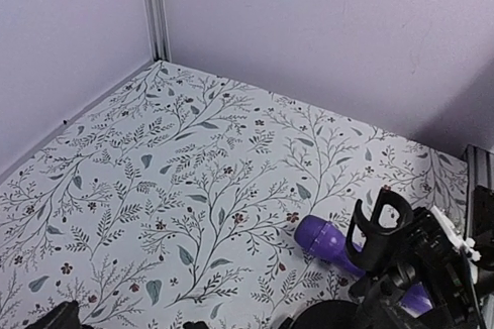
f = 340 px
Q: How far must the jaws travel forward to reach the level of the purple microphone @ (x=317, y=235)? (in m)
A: 0.247 m
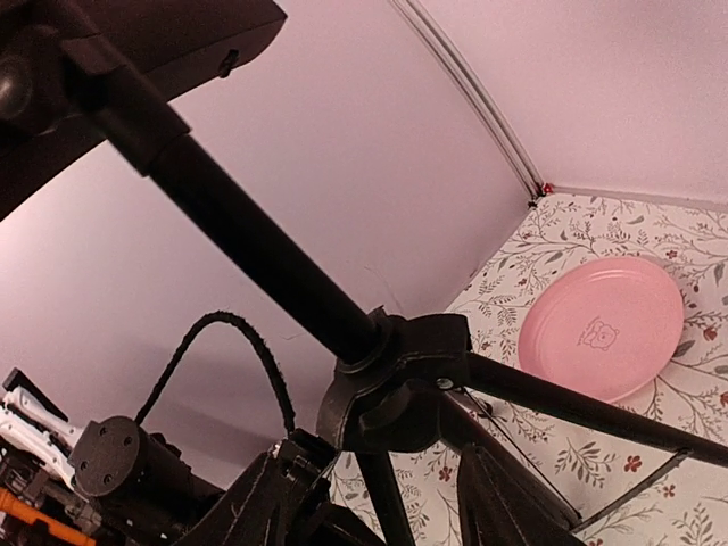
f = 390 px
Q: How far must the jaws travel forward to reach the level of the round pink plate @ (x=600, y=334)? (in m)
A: 0.244 m
